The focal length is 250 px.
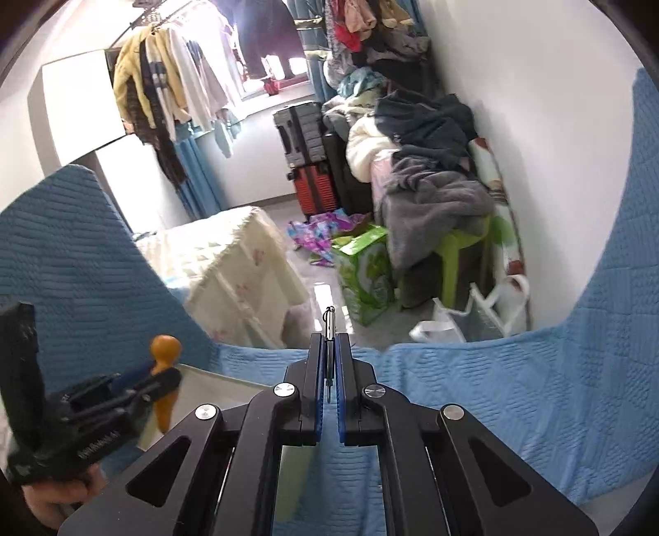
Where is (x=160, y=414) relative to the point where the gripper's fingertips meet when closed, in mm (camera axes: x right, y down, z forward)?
(-137, 77, 21)

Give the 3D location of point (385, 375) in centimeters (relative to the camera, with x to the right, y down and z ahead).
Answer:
(9.4, 16.2, 38.1)

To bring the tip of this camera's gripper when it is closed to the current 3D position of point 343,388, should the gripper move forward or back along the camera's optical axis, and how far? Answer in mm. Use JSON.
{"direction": "back", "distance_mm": 47}

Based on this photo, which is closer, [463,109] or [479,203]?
[479,203]

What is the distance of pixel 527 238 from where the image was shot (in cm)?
57.6

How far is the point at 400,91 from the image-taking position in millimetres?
758

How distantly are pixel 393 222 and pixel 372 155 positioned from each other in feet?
1.414

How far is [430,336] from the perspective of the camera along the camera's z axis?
538 millimetres

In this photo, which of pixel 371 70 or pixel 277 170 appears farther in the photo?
pixel 277 170

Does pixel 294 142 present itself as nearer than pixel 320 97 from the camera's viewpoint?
Yes

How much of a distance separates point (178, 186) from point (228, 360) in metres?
1.531

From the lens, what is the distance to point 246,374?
45.6 cm

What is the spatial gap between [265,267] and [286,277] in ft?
0.384

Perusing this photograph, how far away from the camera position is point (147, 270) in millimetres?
383

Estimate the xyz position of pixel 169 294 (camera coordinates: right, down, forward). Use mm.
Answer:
(-309, 38, 426)

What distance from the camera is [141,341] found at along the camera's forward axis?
34.8cm

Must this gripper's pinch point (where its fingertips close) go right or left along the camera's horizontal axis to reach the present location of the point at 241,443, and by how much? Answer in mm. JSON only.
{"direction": "left", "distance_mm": 24}

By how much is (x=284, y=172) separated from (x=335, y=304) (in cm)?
157.0

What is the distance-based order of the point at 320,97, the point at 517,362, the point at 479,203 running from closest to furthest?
1. the point at 517,362
2. the point at 479,203
3. the point at 320,97

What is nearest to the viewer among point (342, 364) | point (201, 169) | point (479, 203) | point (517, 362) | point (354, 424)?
point (354, 424)

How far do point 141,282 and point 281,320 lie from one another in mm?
620

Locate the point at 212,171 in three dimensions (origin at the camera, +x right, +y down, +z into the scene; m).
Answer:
(-1.170, -1.050, 2.229)

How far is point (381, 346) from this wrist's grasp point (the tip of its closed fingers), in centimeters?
85.2

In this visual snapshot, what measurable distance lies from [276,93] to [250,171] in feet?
2.755

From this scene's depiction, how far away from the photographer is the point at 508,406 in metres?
0.278

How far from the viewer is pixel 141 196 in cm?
175.7

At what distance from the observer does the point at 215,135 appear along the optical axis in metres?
1.414
